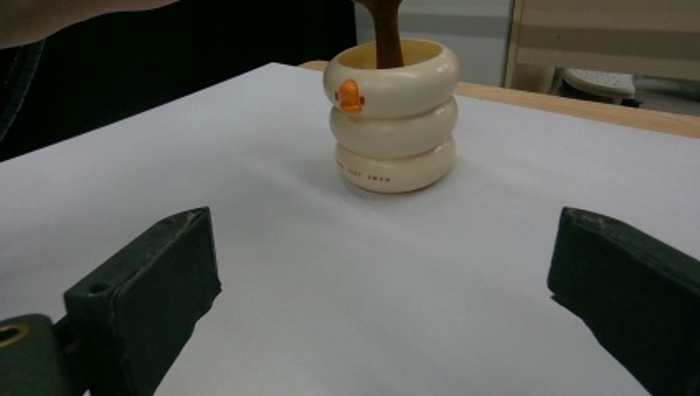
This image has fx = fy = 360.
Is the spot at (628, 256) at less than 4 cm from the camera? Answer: No
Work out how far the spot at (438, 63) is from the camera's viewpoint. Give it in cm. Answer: 24.7
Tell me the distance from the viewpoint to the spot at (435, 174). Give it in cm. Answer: 28.4
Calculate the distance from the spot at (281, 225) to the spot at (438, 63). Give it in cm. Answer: 16.4
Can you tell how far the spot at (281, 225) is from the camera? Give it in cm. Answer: 27.6
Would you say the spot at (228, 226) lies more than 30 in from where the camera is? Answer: No
